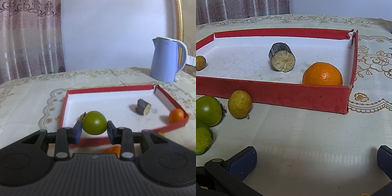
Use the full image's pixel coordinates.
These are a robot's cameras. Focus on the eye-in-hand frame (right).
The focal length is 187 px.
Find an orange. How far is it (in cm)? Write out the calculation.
Position in the image: (322, 75)
Opposite edges: (303, 73), (341, 74)
Size in pixels = √((341 - 303)² + (74 - 73)²) = 38 px
Real size ≈ 4.1 cm
Depth = focal length × real size / size in pixels = 187 × 4.1 / 38 = 20.2 cm
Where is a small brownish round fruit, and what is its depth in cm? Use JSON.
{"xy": [199, 62], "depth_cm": 27.3}
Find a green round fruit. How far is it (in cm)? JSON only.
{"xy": [207, 110], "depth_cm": 16.8}
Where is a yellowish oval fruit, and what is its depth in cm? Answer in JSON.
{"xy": [239, 104], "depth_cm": 18.1}
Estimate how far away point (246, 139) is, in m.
0.17
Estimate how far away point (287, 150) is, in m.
0.16
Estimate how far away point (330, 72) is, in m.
0.19
